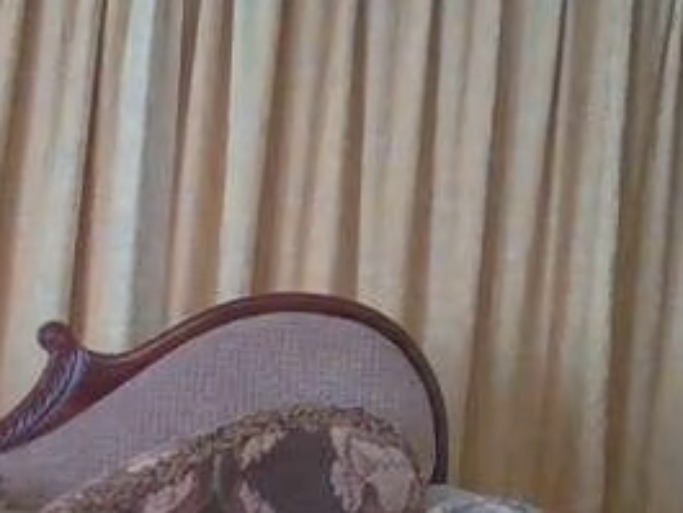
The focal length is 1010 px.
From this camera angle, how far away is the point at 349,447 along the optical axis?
1795mm

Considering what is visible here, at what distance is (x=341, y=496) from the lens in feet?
5.756

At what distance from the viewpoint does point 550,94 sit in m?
2.835

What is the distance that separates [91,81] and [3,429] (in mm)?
999

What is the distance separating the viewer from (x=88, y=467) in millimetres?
1875

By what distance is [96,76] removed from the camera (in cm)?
254.8

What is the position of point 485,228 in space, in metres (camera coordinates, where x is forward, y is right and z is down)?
(2.769, 0.362, -0.068)

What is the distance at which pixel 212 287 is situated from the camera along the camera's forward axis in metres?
2.590

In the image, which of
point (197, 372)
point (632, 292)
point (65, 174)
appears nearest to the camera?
point (197, 372)

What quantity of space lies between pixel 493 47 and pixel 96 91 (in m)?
1.036

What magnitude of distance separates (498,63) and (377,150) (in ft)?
1.290

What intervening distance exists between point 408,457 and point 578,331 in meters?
1.069

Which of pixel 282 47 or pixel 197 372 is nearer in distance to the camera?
pixel 197 372

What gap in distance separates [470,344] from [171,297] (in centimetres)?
78.3

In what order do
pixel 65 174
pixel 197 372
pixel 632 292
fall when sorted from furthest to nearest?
pixel 632 292 → pixel 65 174 → pixel 197 372

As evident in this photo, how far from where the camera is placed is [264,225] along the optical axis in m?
2.647

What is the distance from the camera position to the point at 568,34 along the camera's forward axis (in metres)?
2.867

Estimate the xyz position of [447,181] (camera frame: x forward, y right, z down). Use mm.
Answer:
(2749, 261, -188)

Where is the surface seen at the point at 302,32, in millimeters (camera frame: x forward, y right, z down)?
(2706, -110, -576)

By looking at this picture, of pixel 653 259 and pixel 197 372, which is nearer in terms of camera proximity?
pixel 197 372

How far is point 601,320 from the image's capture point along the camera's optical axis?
9.073 ft

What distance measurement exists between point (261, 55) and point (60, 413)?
3.735ft
